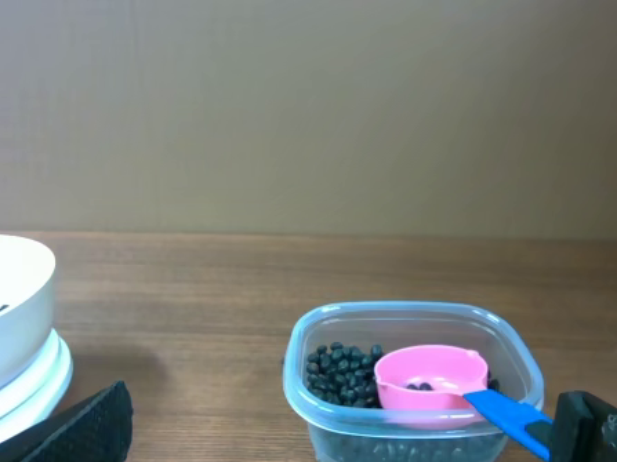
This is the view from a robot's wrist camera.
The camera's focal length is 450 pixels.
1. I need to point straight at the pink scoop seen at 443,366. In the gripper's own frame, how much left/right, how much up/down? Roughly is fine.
3 inches to the right, 6 inches down
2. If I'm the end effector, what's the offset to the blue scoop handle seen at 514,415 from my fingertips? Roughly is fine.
3 inches to the right, 4 inches down, 4 inches forward
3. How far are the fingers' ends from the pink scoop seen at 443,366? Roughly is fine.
10 inches
